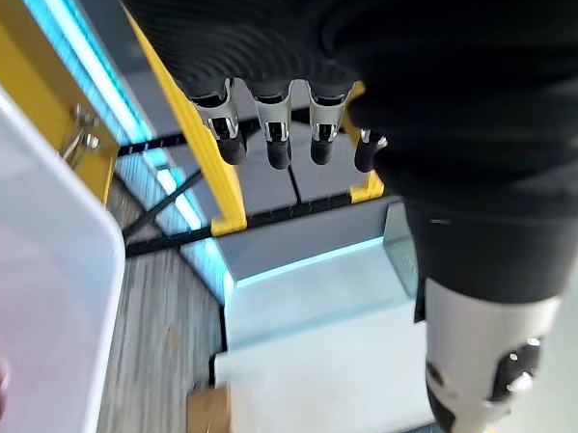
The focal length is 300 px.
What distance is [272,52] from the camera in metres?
0.075

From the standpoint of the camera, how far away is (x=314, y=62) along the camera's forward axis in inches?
3.00

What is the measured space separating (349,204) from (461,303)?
2.002 ft

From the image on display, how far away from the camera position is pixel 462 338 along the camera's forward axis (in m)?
0.074

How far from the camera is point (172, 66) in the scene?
90 millimetres

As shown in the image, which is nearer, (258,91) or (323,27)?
(323,27)

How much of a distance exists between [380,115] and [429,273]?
41 mm

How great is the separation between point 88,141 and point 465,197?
923mm

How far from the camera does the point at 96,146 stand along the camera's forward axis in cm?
81.3

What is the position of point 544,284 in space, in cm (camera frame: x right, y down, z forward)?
(5.1, 1.4, 6.0)

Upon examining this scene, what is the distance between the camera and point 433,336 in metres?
0.082

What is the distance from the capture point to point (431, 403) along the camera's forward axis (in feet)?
0.298

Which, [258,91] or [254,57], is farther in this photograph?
[258,91]

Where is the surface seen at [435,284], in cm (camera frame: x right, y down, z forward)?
(3.6, 1.7, 7.4)

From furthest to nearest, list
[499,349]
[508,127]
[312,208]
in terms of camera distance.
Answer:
[312,208] → [499,349] → [508,127]

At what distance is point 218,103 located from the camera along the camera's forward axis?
0.129 meters

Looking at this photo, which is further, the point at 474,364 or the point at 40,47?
the point at 40,47

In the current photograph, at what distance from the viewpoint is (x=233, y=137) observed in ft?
0.518

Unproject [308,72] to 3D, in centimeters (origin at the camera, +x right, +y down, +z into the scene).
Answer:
(0.5, -3.8, 8.3)

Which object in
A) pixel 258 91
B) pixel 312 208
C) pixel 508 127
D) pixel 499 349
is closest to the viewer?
pixel 508 127
